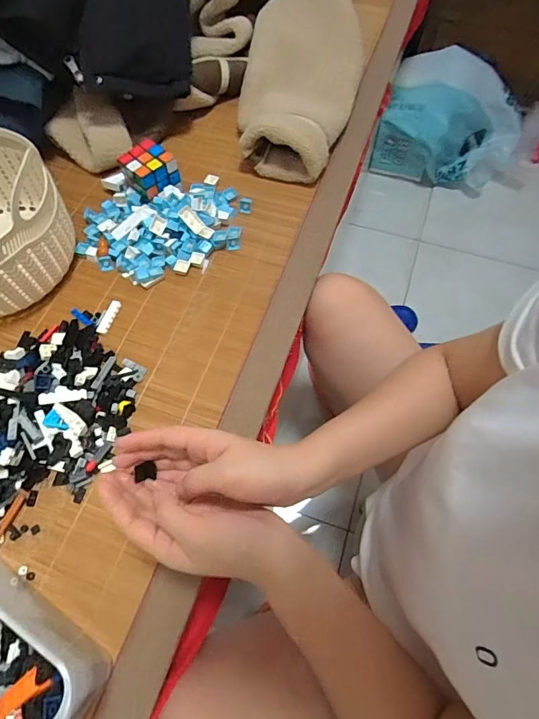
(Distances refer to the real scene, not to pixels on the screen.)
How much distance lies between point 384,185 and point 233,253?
910mm

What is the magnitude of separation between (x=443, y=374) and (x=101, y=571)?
38.8 cm

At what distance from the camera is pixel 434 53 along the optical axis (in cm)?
121.1

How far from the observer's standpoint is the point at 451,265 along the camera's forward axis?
3.938 feet

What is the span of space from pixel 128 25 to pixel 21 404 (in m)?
0.544

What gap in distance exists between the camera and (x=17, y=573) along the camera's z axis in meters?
0.401

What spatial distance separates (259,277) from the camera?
55.9 centimetres

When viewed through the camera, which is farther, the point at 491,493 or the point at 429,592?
the point at 429,592

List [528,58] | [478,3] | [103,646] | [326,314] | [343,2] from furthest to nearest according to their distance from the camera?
[528,58], [478,3], [343,2], [326,314], [103,646]

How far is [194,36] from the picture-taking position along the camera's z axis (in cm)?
70.4

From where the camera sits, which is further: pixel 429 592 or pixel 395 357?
pixel 395 357

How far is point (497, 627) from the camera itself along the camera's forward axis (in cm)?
24.1

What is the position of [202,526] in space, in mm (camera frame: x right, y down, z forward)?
(-49, 122, 301)

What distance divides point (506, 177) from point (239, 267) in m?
1.157

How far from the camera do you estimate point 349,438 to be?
0.349 metres

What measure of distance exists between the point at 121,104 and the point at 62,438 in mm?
535

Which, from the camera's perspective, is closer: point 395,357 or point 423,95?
point 395,357

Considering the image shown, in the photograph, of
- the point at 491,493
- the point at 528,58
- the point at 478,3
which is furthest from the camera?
the point at 528,58

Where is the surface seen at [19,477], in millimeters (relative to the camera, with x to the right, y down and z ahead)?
(-266, 125, 437)

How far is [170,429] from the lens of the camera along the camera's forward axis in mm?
339

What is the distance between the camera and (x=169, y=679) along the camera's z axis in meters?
0.389

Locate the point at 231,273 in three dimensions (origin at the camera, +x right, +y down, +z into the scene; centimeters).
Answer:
(-5.2, -11.8, 56.1)

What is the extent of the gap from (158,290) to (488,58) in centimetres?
133.0
